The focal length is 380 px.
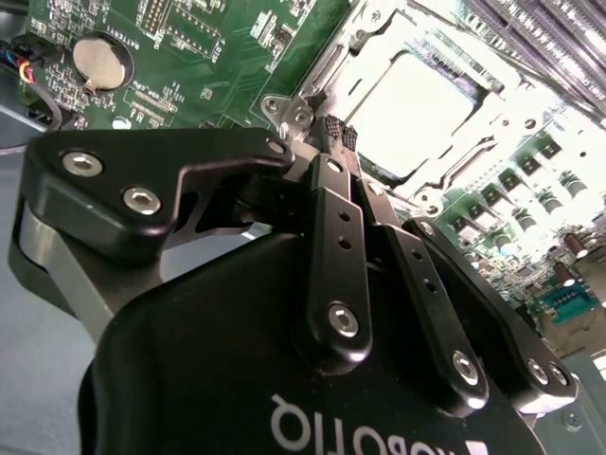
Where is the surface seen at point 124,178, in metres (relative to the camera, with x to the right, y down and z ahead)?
(-0.036, -0.010, 0.076)

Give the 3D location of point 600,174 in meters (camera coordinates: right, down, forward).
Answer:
(0.138, -0.024, 0.171)

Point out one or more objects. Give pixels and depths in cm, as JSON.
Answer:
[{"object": "cpu cover", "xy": [327, 71], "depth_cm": 14.3}]

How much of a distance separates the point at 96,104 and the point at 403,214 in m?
0.152

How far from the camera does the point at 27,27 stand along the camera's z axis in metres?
0.145

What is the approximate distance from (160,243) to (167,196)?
0.40 inches

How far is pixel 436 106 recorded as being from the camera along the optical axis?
0.148m

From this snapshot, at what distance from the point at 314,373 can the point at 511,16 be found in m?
0.139

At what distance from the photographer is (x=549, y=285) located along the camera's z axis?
0.219 metres

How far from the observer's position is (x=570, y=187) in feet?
0.569

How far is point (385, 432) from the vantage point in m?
0.064

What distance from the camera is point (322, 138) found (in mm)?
145

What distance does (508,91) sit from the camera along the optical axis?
0.147 m

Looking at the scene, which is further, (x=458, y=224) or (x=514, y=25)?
(x=458, y=224)

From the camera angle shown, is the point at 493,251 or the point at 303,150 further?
the point at 493,251

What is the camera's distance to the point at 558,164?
0.163m

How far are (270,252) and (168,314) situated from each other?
3.0 centimetres
